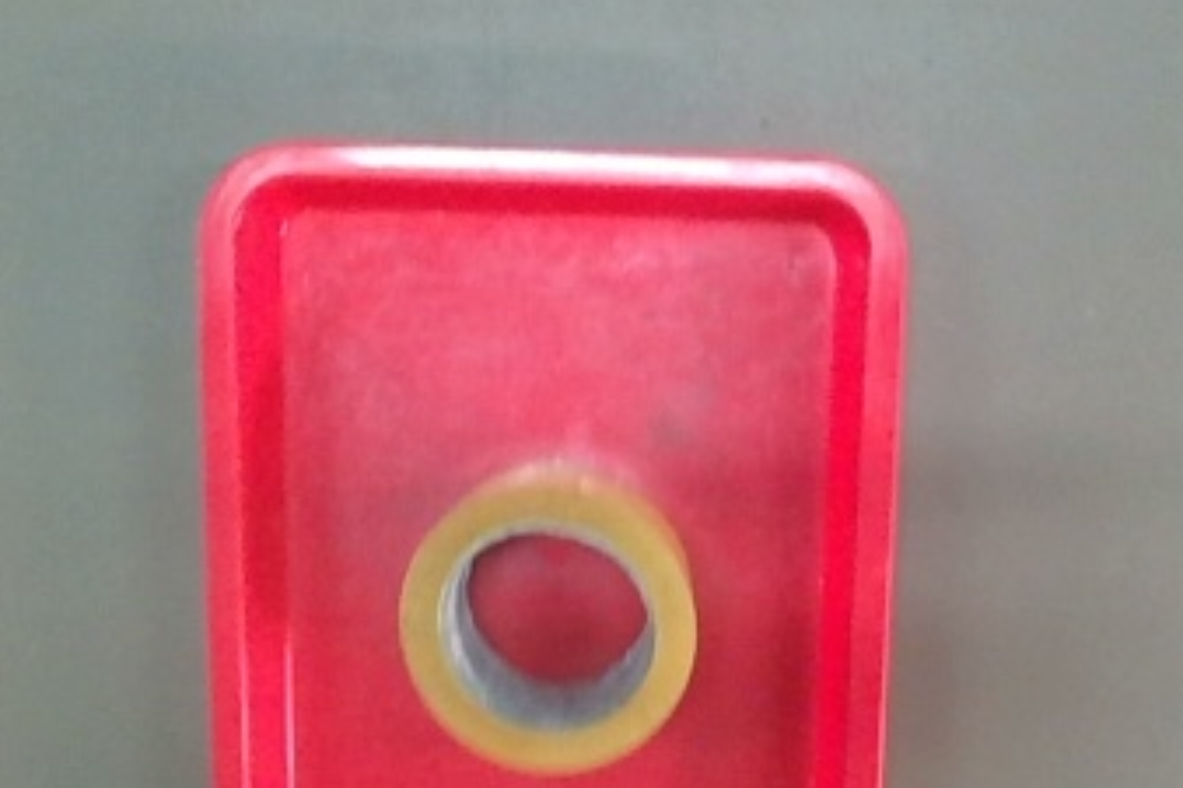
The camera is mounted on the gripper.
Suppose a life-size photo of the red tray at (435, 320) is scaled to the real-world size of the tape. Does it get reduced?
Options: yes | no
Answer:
yes
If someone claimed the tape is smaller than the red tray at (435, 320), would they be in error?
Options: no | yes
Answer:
no
